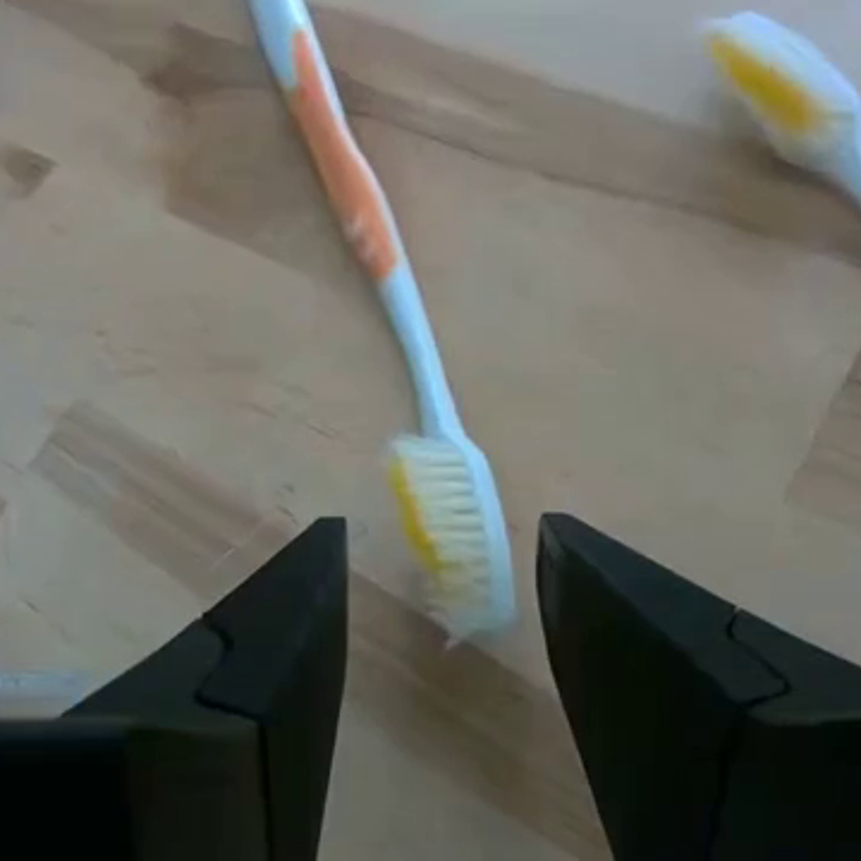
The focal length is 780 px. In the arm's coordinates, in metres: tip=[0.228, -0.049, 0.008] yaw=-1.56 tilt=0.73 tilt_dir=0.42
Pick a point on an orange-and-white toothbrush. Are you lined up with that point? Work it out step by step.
Orange-and-white toothbrush: at (407, 316)
Where the gripper would land if it went straight down: (481, 568)
Offset right in the picture ≈ -0.014 m
Offset up in the picture ≈ 0.048 m
Picture right, in the arm's axes = (cos(yaw), sin(yaw)) = (cos(-1.56), sin(-1.56)) = (0.011, -1.000)
Picture up, in the arm's axes = (-sin(yaw), cos(yaw)) = (1.000, 0.011)
Move = offset right · picture right + offset up · picture up = -0.014 · (0.011, -1.000) + 0.048 · (1.000, 0.011) = (0.048, 0.015) m
Goal = tip + move = (0.228, -0.049) + (0.048, 0.015) = (0.276, -0.034) m
Length of the move = √(0.048² + 0.015²) = 0.050 m
Lined up (within 0.02 m)? 0.050 ≥ 0.02, so no
